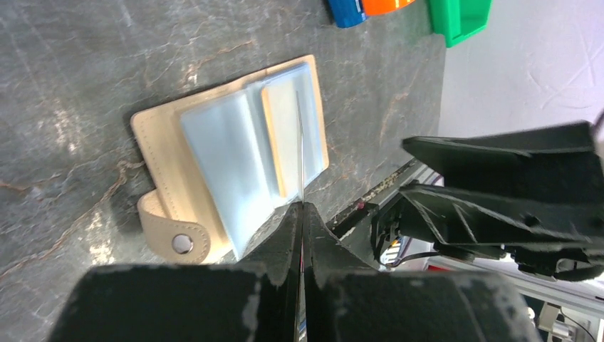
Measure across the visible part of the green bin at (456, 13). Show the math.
Actual size ≈ 9.0 cm
Opposite edges: (432, 23), (486, 23)
Apparent size = 486 - 432 = 54 px
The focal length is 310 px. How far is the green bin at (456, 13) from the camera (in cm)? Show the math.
Depth = focal length × actual size / apparent size = 310 × 9.0 / 54 = 51.7 cm
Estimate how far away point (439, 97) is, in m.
0.653
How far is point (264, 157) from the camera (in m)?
0.217
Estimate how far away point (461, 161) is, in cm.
22.1
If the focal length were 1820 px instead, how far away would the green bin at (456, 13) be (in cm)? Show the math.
Depth = focal length × actual size / apparent size = 1820 × 9.0 / 54 = 303.3 cm
